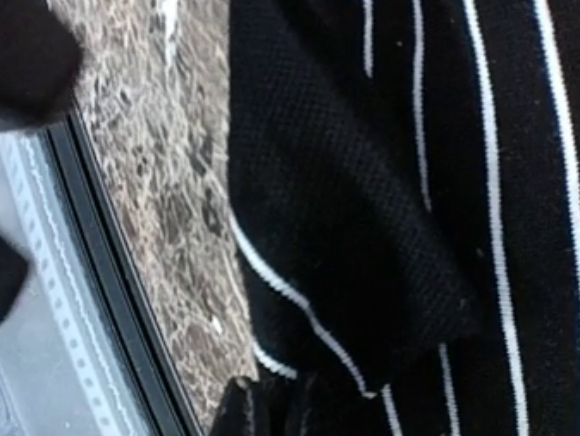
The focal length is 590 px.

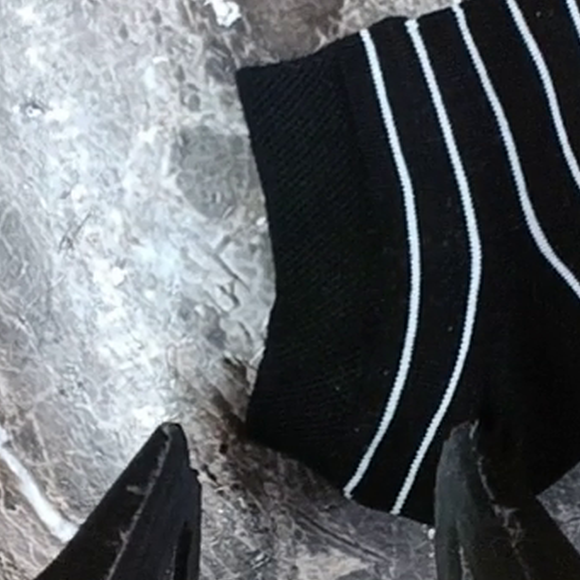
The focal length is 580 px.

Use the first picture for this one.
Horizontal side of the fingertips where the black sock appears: right
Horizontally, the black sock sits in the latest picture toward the right.
